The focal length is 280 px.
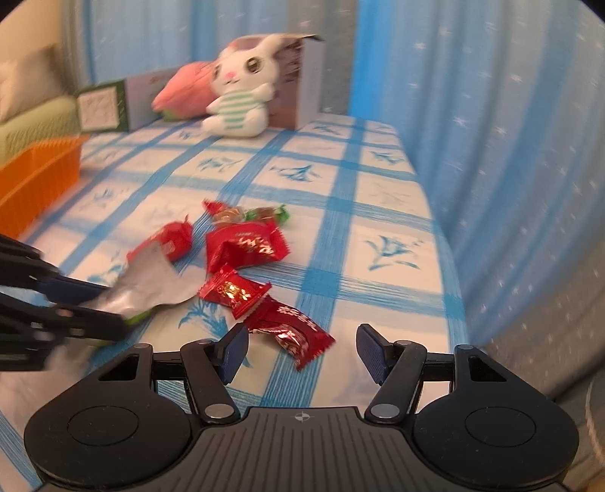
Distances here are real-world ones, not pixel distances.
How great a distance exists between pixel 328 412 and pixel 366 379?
4.52 inches

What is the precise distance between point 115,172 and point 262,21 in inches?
23.86

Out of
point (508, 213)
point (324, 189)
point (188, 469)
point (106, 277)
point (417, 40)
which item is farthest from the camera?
point (508, 213)

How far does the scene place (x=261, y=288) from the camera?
0.19m

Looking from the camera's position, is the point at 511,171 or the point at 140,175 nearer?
the point at 140,175

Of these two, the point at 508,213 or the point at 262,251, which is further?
the point at 508,213

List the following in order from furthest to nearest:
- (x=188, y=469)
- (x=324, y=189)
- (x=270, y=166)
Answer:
(x=270, y=166)
(x=324, y=189)
(x=188, y=469)

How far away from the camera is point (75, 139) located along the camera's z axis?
12.22 inches

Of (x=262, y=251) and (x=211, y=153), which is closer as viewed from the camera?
(x=262, y=251)

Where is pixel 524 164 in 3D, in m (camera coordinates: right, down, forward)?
(0.517, -0.226, 0.476)

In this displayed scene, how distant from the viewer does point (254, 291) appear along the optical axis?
0.613 ft

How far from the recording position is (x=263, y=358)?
168 mm

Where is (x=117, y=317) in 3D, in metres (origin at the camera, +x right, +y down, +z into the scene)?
(-0.117, 0.035, 0.150)

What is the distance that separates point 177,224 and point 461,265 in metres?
0.74

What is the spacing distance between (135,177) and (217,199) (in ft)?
0.50

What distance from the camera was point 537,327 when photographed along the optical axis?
0.71 m

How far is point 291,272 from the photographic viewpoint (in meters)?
0.22

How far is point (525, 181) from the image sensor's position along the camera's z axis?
0.50 metres

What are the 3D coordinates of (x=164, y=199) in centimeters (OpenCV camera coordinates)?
(-15.8, -7.2, 29.2)

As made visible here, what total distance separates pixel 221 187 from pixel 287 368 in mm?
227

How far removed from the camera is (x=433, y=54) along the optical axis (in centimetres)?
44.4

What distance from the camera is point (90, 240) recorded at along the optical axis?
23.6 cm

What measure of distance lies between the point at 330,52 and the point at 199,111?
1.077 ft
